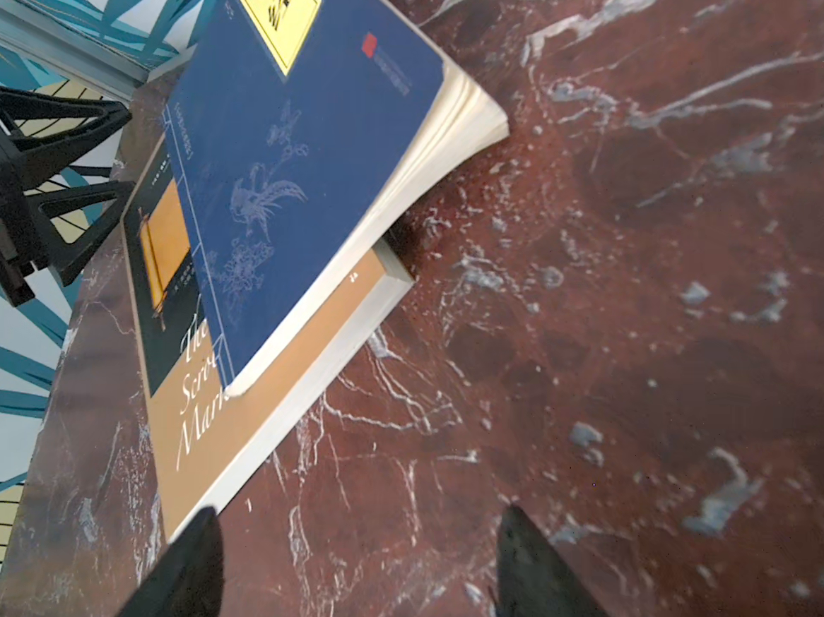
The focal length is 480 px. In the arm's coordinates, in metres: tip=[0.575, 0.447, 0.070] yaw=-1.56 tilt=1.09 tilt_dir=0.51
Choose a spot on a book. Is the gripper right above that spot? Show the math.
Book: at (321, 114)
Going straight down, the gripper lands at: (471, 521)
Error right in the picture ≈ -0.026 m
Error up in the picture ≈ 0.118 m
Picture right, in the arm's axes = (cos(yaw), sin(yaw)) = (cos(-1.56), sin(-1.56)) = (0.011, -1.000)
Picture up, in the arm's axes = (-sin(yaw), cos(yaw)) = (1.000, 0.011)
Move = error right × picture right + error up × picture up = -0.026 × (0.011, -1.000) + 0.118 × (1.000, 0.011) = (0.118, 0.027) m
Target = tip + move = (0.575, 0.447) + (0.118, 0.027) = (0.693, 0.474) m
Distance to move = √(0.118² + 0.027²) = 0.121 m
Lined up (within 0.02 m)? 0.121 ≥ 0.02, so no
